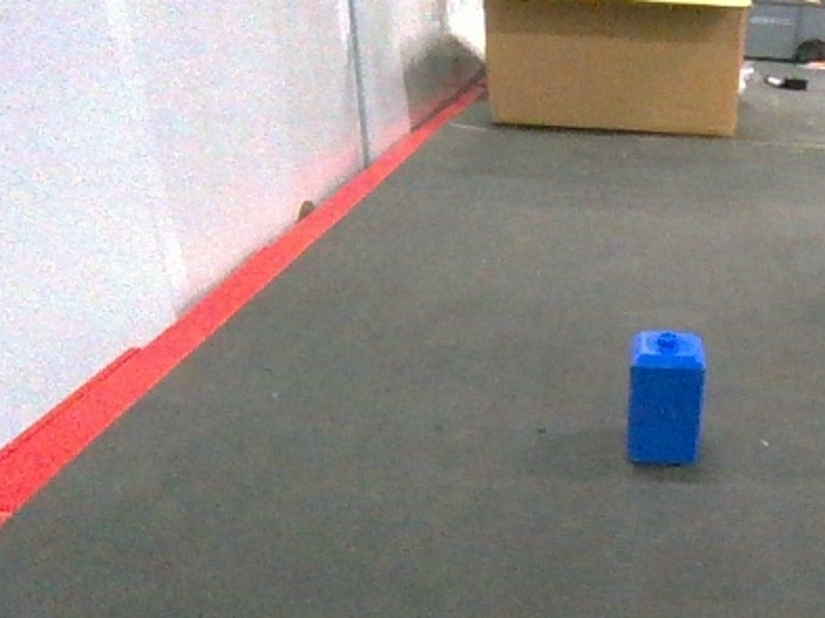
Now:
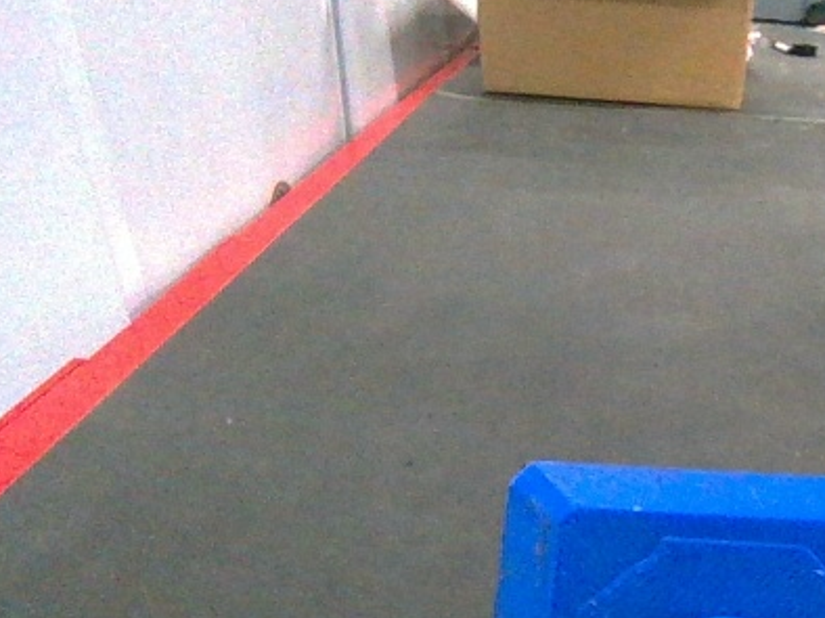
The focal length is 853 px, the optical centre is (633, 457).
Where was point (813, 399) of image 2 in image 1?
[800, 376]
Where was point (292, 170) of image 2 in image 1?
[317, 191]
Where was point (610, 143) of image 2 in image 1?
[611, 167]
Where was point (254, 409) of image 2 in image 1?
[296, 387]
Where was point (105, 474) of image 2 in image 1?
[168, 437]
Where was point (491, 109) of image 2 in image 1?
[498, 138]
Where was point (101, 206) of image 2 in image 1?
[155, 213]
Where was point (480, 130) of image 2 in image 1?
[489, 157]
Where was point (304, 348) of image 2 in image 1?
[337, 338]
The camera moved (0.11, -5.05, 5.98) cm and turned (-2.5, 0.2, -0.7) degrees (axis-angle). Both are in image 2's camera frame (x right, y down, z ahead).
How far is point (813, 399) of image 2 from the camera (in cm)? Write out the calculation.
Same point in image 1: (800, 376)
Lens distortion: small
With the camera's turn undone = (800, 376) rotated by (2.5, -0.2, 0.7) degrees = (799, 340)
Disparity in y = 340 − 399 = -59 px
Pixels from centre = 340 − 457 = -117 px
Depth = (focal length × move down − pixels from centre × move ahead) ÷ disparity = (853 × (-5.05) − (-117) × 5.98) ÷ (-59) = (-4307.65 − (-699.66)) ÷ (-59) = -3607.99 ÷ (-59) = 61.2 cm
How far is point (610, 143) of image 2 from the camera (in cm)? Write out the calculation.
Same point in image 1: (611, 167)
Lens distortion: small
With the camera's turn undone = (611, 167) rotated by (2.5, -0.2, 0.7) degrees = (611, 125)
Disparity in y = 125 − 143 = -18 px
Pixels from centre = 125 − 457 = -332 px
Depth = (focal length × move down − pixels from centre × move ahead) ÷ disparity = (853 × (-5.05) − (-332) × 5.98) ÷ (-18) = (-4307.65 − (-1985.36)) ÷ (-18) = -2322.29 ÷ (-18) = 129.0 cm
